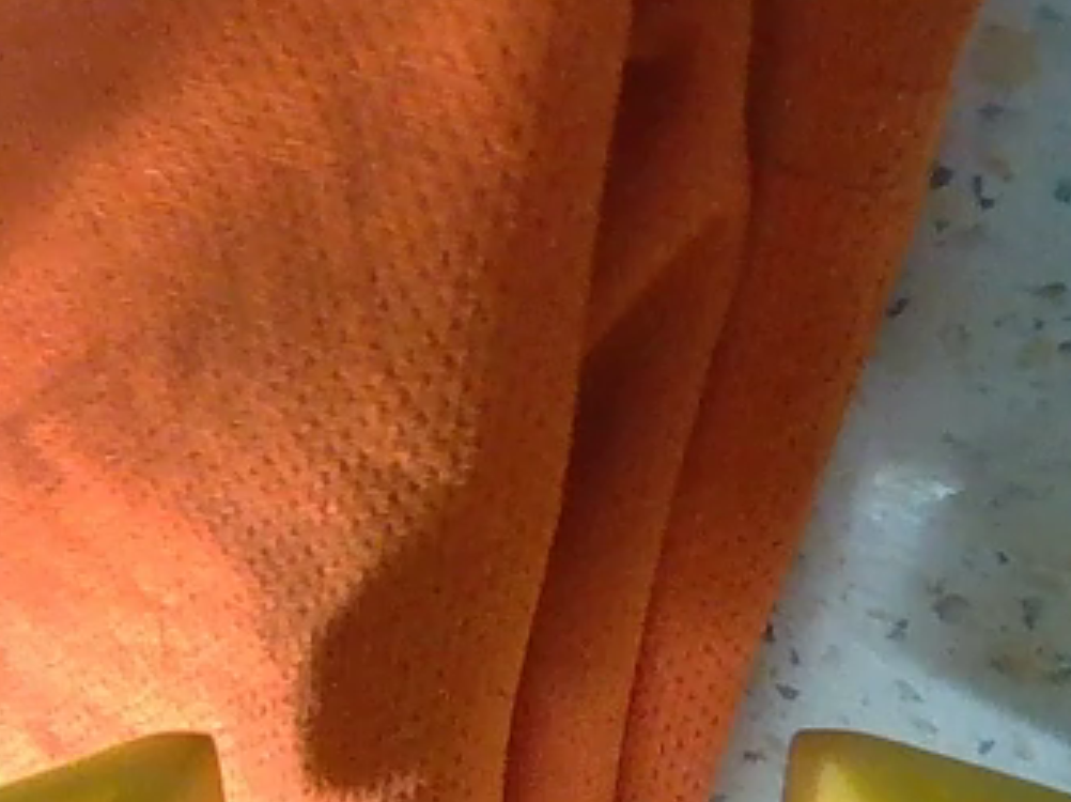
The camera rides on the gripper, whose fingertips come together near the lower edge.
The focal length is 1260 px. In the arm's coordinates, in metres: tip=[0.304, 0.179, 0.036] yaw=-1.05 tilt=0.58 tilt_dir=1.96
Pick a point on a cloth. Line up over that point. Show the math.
Cloth: pixel (197, 126)
Going straight down, the gripper lands at: (502, 795)
Error right in the picture: about -0.022 m
Error up in the picture: about 0.048 m
Picture right, in the arm's axes = (cos(yaw), sin(yaw)) = (cos(-1.05), sin(-1.05)) = (0.498, -0.867)
Picture up, in the arm's axes = (-sin(yaw), cos(yaw)) = (0.867, 0.498)
Move = error right * picture right + error up * picture up = -0.022 * (0.498, -0.867) + 0.048 * (0.867, 0.498) = (0.031, 0.043) m
Target = tip + move = (0.304, 0.179) + (0.031, 0.043) = (0.335, 0.222) m
Length of the move = sqrt(0.031^2 + 0.043^2) = 0.053 m
Lined up to begin with (within 0.02 m)? 0.053 >= 0.02, so no
